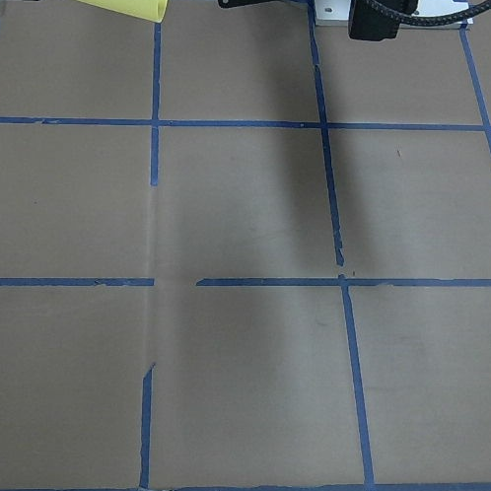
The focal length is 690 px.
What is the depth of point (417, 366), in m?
0.818
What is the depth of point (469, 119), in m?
0.993
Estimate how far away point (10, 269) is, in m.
0.853
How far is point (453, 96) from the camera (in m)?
1.024
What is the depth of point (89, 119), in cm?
96.3
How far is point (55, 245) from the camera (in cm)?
87.0
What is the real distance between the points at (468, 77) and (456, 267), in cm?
32.2
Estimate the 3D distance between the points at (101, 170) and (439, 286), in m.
0.465
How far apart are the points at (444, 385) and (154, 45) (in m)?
0.612
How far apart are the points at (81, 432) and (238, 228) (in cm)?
31.1
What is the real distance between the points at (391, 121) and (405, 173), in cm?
8.6
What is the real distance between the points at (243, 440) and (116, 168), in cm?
38.6
